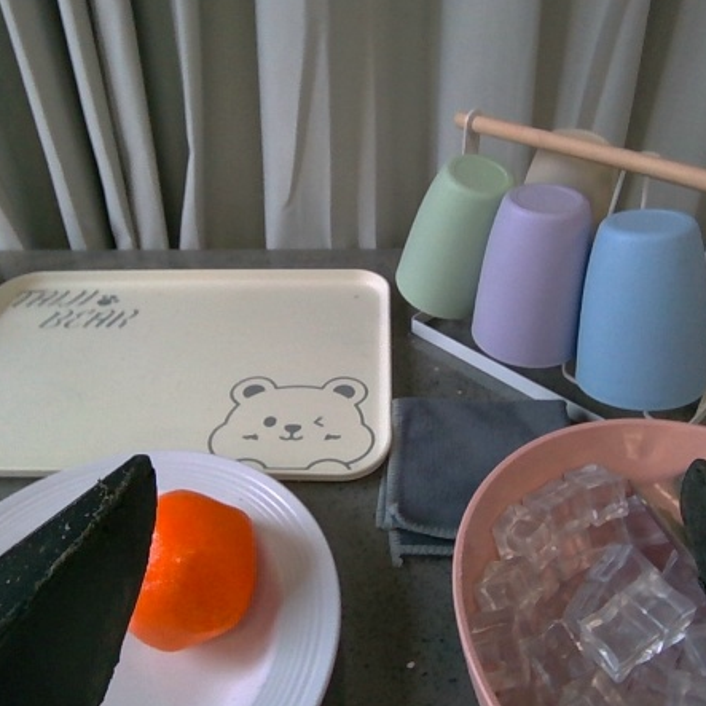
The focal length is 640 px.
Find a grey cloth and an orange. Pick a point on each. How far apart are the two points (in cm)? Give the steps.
Grey cloth: pixel (450, 442), depth ≈ 42.6 cm
Orange: pixel (201, 561), depth ≈ 28.4 cm
Offset across the image ≈ 13.3 cm
Depth offset = 42.6 - 28.4 = 14.2 cm
Total distance = sqrt(offset across the image^2 + depth offset^2) = sqrt(13.3^2 + 14.2^2) = 19.5 cm
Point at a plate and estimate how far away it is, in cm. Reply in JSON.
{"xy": [273, 662], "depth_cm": 29.1}
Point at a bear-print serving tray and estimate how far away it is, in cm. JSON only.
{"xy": [258, 367], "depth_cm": 51.7}
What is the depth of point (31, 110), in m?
0.637
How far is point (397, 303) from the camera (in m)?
0.602
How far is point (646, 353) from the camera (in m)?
0.365
